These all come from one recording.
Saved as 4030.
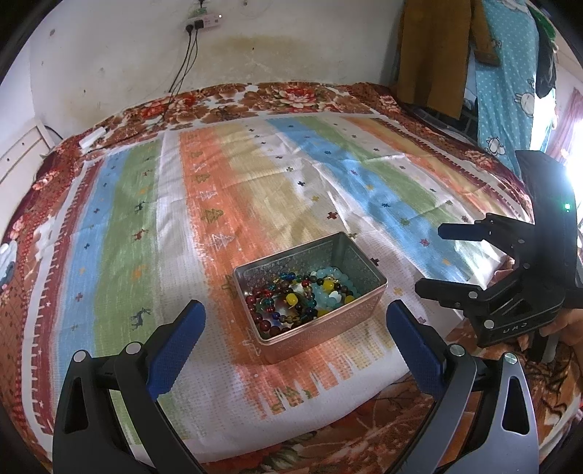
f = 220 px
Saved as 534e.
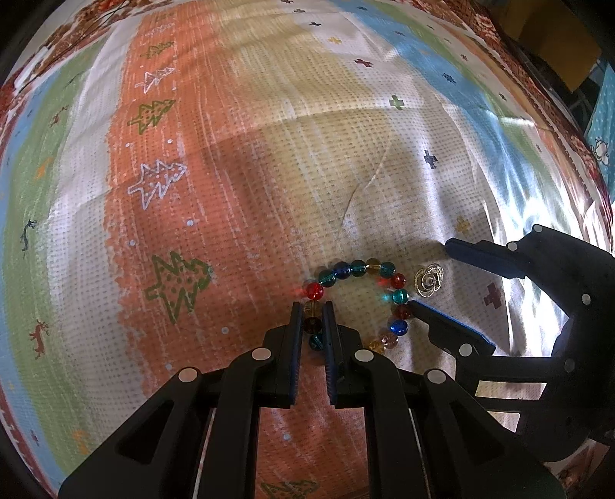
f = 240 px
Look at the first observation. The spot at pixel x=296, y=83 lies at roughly 95.4 cm from the camera.
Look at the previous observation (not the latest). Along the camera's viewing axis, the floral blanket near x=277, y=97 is 87.7 cm out.
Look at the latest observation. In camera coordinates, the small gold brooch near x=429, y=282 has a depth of 13.4 cm.
